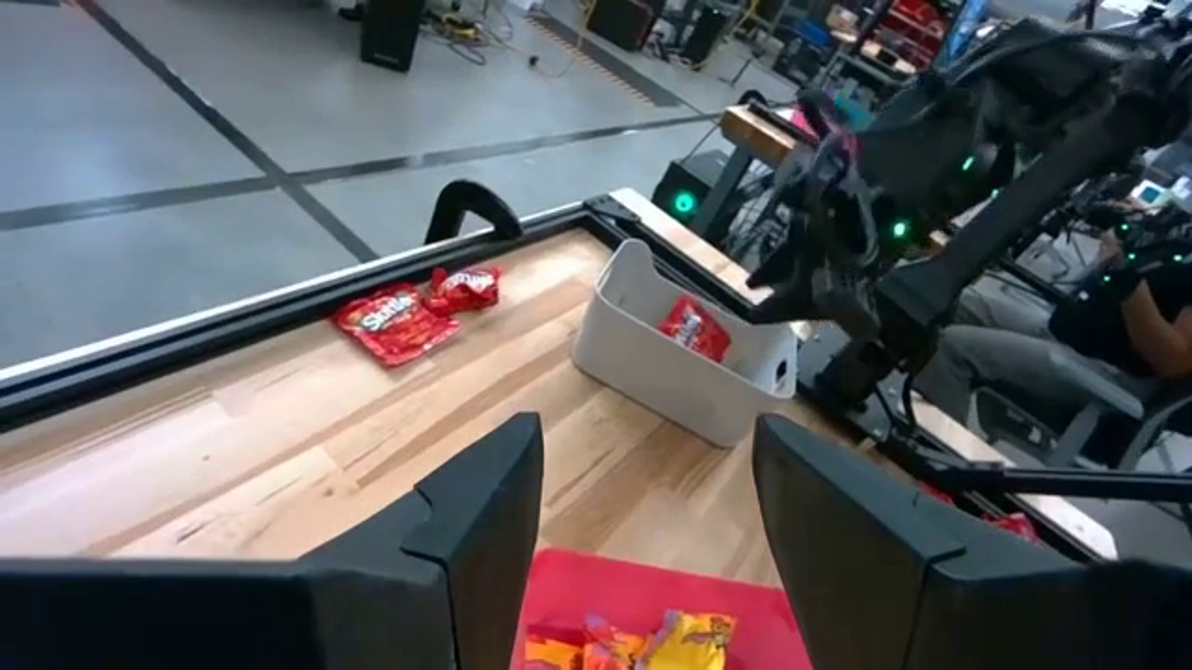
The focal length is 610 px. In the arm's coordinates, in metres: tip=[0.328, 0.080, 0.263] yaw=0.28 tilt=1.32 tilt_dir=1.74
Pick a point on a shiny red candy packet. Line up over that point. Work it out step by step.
Shiny red candy packet: pixel (386, 319)
Where the gripper would land: below the image
Error right in the image ≈ -0.094 m
Error up in the image ≈ 0.327 m
Image right, in the arm's axes = (cos(yaw), sin(yaw)) = (cos(0.28), sin(0.28)) = (0.961, 0.276)
Image up, in the arm's axes = (-sin(yaw), cos(yaw)) = (-0.276, 0.961)
Move = error right × image right + error up × image up = -0.094 × (0.961, 0.276) + 0.327 × (-0.276, 0.961) = (-0.181, 0.288) m
Goal = tip + move = (0.328, 0.080) + (-0.181, 0.288) = (0.147, 0.368) m
Distance to move = √((-0.181)² + 0.288²) = 0.340 m
Already lined up (within 0.02 m)? 0.340 ≥ 0.02, so no
